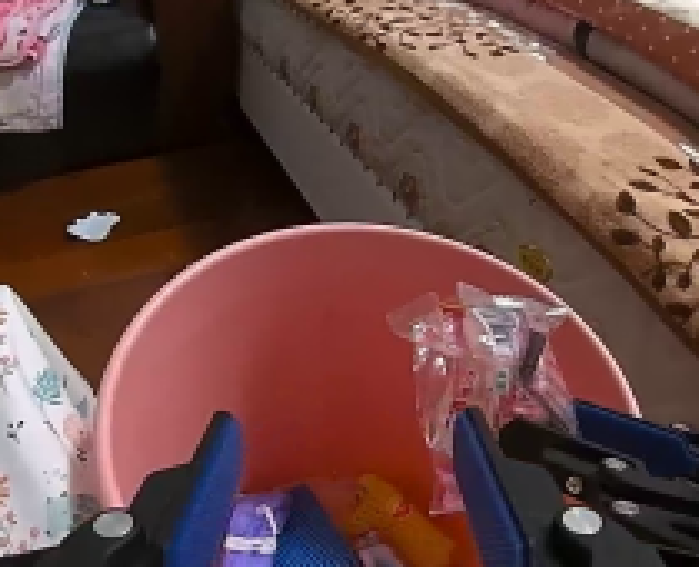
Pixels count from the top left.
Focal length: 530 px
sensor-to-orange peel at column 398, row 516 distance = 13.8 inches
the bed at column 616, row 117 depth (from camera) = 19.5 inches
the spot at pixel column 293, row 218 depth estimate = 44.2 inches
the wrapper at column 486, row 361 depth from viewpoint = 7.0 inches
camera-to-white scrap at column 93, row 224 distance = 41.0 inches
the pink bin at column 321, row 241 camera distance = 10.7 inches
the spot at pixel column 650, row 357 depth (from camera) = 15.1 inches
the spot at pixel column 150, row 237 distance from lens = 40.8 inches
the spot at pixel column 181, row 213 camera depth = 43.2 inches
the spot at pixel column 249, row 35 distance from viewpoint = 42.8 inches
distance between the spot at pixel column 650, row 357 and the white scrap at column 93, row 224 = 41.1 inches
